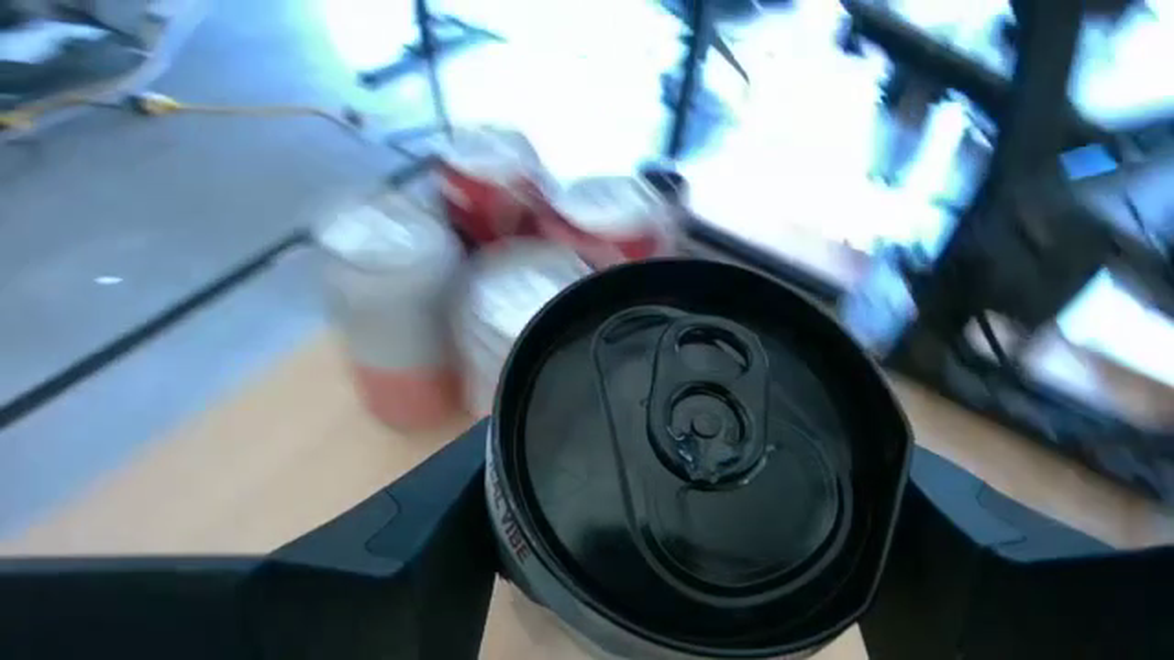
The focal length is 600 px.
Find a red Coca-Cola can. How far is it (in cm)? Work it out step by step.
Position in the image: (490, 165)
Opposite edges: (492, 127), (492, 241)
Apparent span = 241 - 127 = 114 px
True span ~ 6.3 cm
Distance = focal length * true span / apparent span = 600 * 6.3 / 114 = 33.2 cm
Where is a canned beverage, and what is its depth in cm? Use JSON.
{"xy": [389, 244], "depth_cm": 26.0}
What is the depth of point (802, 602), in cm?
7.1
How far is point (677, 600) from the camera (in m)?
0.070
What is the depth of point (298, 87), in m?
2.496
